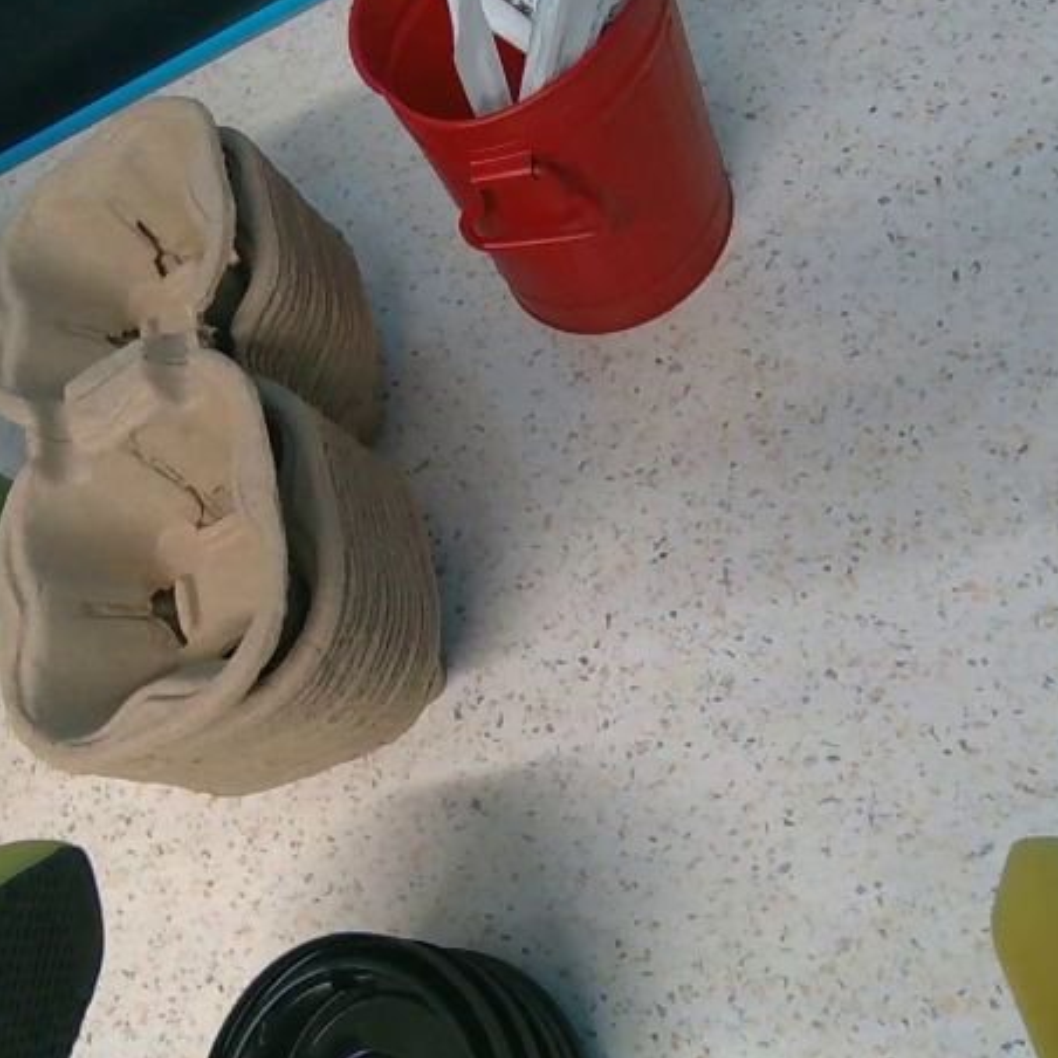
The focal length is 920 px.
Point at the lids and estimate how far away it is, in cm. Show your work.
Position in the image: (394, 1028)
Edges: (230, 1015), (565, 1015)
Apparent size = 565 - 230 = 335 px
Physical size ~ 9.1 cm
Distance from the camera = focal length * physical size / apparent size = 920 * 9.1 / 335 = 25.0 cm
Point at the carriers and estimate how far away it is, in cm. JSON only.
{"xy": [172, 560], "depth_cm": 28.7}
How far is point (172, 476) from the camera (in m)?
0.273
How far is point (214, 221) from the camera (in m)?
0.269
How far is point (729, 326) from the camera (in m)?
0.321
